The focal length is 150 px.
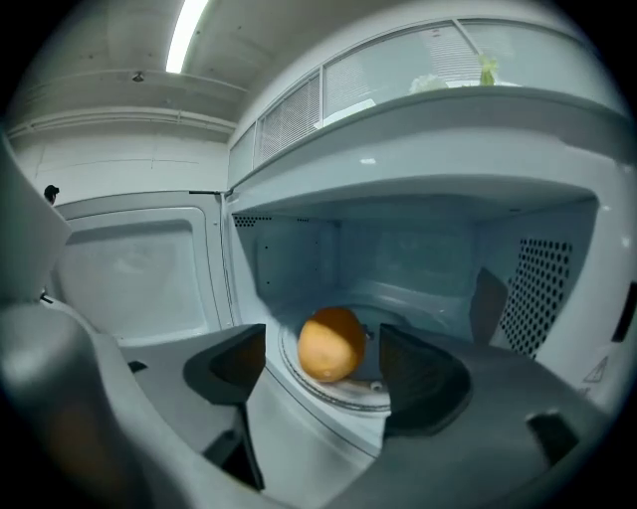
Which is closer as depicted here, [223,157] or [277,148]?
[277,148]

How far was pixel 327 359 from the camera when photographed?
0.369 ft

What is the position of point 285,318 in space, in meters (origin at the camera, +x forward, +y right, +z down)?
(0.245, -0.058, 0.115)

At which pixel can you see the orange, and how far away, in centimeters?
(330,344), 11.9 centimeters

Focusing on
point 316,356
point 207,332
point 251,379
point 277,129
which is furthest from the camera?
point 277,129

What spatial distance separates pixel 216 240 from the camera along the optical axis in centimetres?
17.9

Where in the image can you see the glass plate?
(343, 399)

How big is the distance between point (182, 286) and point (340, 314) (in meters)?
0.21

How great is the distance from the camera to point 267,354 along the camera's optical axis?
0.16 metres

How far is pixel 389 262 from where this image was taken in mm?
312

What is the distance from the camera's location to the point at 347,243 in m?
0.36

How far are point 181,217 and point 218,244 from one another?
59 millimetres

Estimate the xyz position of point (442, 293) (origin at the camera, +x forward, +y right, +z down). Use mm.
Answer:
(241, 243, 81)

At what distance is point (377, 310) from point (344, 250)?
0.535 feet

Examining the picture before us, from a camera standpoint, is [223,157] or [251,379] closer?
[251,379]

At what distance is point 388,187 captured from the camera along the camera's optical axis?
0.06 metres

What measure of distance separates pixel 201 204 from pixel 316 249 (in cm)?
23.6

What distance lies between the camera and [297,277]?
0.30 meters

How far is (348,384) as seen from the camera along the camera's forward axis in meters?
0.12
